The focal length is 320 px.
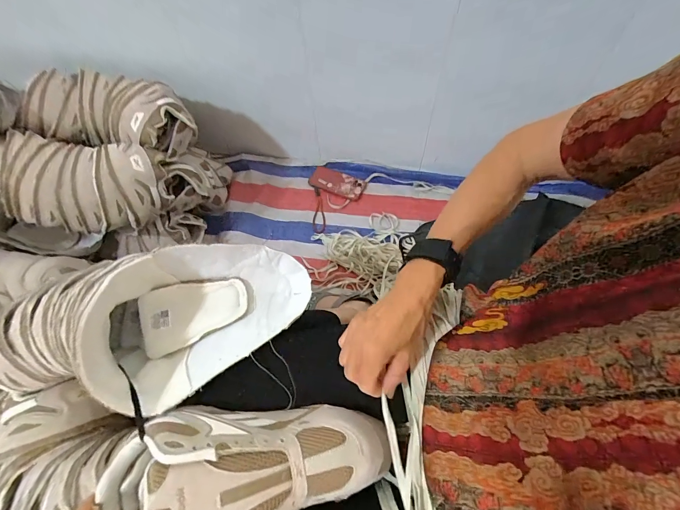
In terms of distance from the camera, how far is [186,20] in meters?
0.646

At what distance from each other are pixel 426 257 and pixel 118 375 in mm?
363

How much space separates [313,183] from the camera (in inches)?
36.57

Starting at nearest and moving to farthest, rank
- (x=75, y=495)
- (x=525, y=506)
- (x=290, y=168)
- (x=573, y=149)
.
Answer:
(x=525, y=506) → (x=573, y=149) → (x=75, y=495) → (x=290, y=168)

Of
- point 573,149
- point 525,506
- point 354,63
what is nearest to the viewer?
point 525,506

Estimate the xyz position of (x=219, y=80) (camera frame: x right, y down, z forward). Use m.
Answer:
(-0.298, -0.431, 0.788)

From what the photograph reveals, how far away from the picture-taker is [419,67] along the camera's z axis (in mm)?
647

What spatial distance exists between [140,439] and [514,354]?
360 mm

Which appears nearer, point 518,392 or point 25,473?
point 518,392

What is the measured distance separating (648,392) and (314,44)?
25.53 inches

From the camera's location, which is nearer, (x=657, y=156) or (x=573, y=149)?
(x=657, y=156)

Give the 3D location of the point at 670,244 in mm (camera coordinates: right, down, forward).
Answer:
(184, -6, 178)

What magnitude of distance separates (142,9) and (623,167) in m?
0.862

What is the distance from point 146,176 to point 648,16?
0.973 m

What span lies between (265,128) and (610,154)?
835mm

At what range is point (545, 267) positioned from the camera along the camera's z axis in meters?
0.265

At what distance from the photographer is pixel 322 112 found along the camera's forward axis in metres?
0.813

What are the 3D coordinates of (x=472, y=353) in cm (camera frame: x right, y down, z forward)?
(12.6, 9.4, 30.3)

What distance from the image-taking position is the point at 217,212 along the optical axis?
0.878m

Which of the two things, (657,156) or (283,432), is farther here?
(283,432)

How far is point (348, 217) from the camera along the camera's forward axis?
0.876 meters

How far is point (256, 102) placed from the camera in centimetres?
82.3

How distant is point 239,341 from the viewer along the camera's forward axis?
14.83 inches
